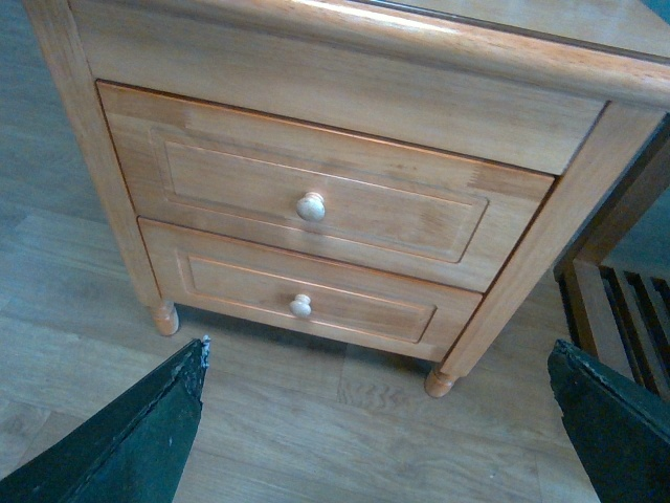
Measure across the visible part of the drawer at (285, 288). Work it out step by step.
Actual span ≈ 36.9 cm
Endpoints: (151, 259), (460, 328)
Apparent span = √((460 - 151)² + (328 - 259)²) = 317 px
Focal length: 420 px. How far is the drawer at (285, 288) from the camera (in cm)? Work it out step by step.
Depth = focal length · actual span / apparent span = 420 · 36.9 / 317 = 48.9 cm
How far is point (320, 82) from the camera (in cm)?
29.6
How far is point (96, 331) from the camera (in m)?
0.633
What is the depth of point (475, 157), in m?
0.318
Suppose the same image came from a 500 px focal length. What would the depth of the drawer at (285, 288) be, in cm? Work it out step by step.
Depth = focal length · actual span / apparent span = 500 · 36.9 / 317 = 58.2 cm
